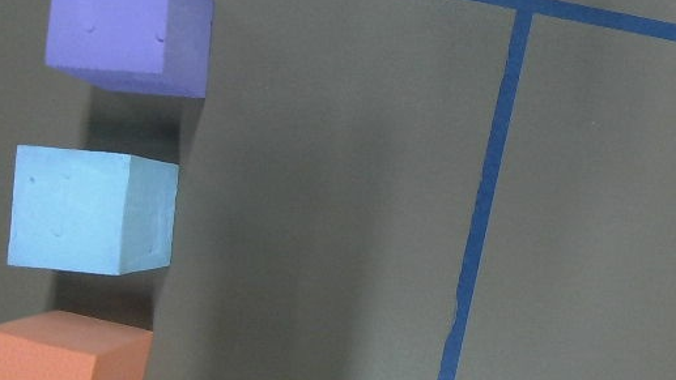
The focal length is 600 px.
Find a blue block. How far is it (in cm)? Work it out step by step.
Position in the image: (92, 209)
Endpoints: (87, 274), (98, 151)
Size in pixels = √((98 - 87)² + (274 - 151)²) = 123 px
Real size ≈ 6.2 cm
Depth = focal length × real size / size in pixels = 600 × 6.2 / 123 = 30.2 cm
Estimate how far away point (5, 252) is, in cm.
37.0
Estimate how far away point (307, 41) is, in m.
0.366
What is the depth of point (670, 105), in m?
0.362
